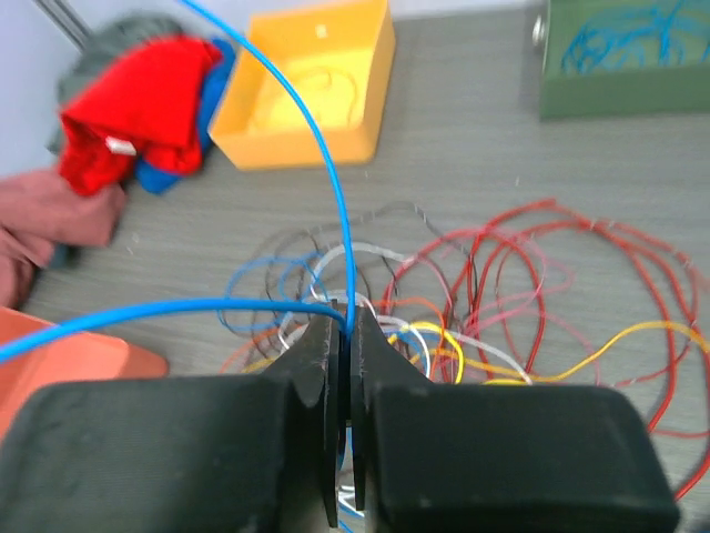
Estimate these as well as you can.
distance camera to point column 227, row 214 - 50.4 centimeters
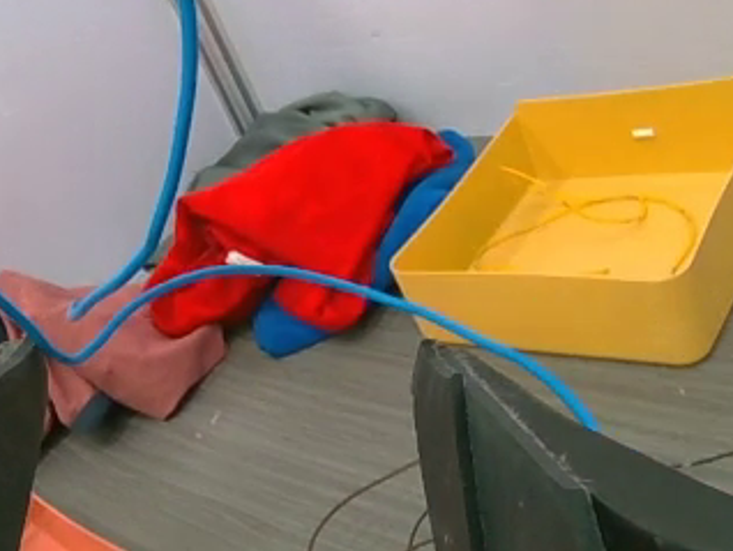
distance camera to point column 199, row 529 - 52.0 centimeters
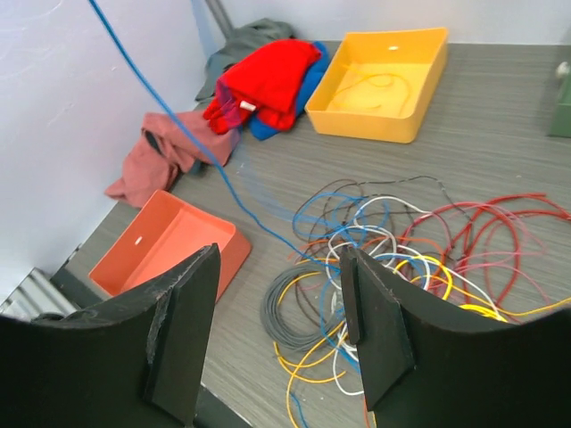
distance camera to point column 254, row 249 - 54.8 centimeters
